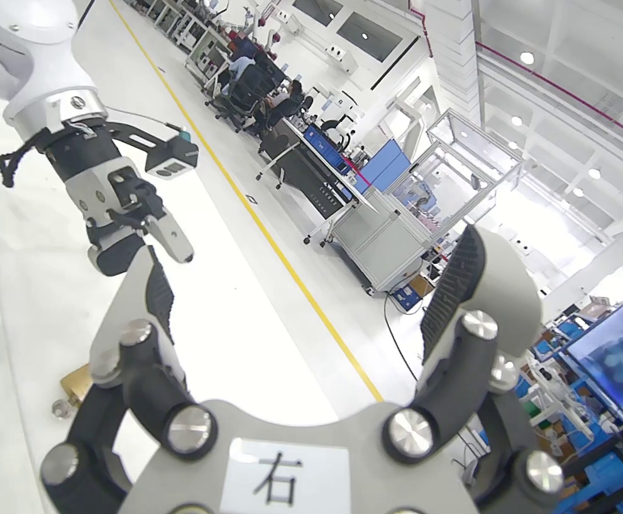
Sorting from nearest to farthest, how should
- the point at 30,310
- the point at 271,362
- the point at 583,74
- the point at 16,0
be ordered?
the point at 16,0, the point at 30,310, the point at 271,362, the point at 583,74

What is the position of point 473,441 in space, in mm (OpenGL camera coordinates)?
(1400, -1583, -2719)

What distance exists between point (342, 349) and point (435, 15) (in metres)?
4.964

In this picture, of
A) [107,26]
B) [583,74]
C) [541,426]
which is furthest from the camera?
[583,74]

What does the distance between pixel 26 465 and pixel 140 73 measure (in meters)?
3.988

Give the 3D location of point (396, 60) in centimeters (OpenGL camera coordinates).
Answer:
(177.4, 401.8, -577.9)

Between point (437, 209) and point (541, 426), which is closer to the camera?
point (541, 426)

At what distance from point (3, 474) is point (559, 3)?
17.422ft

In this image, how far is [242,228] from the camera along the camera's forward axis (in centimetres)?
242.2

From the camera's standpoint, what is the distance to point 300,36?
6.112 meters

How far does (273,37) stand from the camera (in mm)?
5782

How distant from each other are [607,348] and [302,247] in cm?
226.6

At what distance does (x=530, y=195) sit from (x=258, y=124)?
5.480m

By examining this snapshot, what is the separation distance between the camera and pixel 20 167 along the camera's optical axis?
37.8 cm

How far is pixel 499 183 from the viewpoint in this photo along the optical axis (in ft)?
9.480

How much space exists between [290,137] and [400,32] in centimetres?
401.4

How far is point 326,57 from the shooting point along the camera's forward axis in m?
6.067

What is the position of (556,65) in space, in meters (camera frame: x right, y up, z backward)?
(3.606, 2.773, -4.093)

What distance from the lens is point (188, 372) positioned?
1.260ft

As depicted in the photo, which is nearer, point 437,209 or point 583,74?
point 437,209

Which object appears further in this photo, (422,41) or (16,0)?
(422,41)

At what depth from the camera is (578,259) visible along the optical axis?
5.867m

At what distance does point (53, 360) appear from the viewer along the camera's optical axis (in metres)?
0.279
